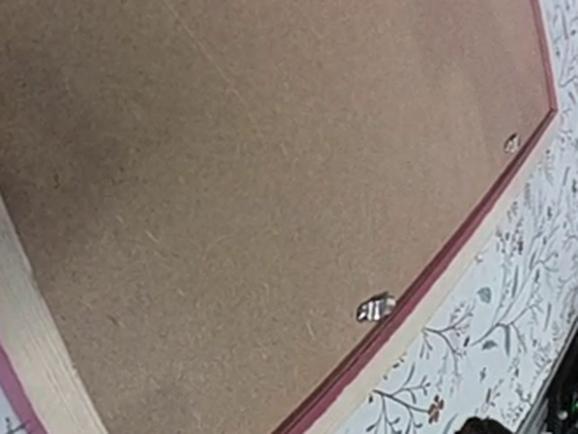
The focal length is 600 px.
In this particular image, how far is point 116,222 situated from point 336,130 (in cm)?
9.6

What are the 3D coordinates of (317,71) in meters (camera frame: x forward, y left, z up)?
(0.204, -0.010, 0.050)

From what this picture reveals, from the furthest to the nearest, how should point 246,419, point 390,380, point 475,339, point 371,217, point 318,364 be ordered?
point 475,339
point 390,380
point 371,217
point 318,364
point 246,419

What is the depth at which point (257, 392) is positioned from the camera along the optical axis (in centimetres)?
19.0

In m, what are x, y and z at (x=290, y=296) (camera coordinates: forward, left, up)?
(0.199, -0.001, -0.026)

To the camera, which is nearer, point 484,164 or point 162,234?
point 162,234

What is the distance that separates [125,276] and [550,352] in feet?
1.573

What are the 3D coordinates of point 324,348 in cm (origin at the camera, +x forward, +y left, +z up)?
(21.5, -1.3, -4.8)

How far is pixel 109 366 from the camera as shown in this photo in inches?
5.74

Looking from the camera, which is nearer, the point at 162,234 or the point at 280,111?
the point at 162,234

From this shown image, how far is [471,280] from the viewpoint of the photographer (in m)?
0.349

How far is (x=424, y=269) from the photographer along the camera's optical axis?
0.889 feet

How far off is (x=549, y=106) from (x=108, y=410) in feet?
1.307

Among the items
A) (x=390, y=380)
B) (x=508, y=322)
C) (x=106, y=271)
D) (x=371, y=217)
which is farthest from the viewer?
(x=508, y=322)

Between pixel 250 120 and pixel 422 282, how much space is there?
0.432 feet

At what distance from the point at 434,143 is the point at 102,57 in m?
0.177

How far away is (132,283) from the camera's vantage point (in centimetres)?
15.0

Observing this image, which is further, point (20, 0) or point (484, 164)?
point (484, 164)

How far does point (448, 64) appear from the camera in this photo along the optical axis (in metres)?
0.284

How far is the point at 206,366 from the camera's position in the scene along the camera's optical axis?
17.2 cm

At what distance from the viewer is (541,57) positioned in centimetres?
41.5

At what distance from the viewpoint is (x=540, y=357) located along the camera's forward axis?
48.7 cm

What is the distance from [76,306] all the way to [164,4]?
0.083 m
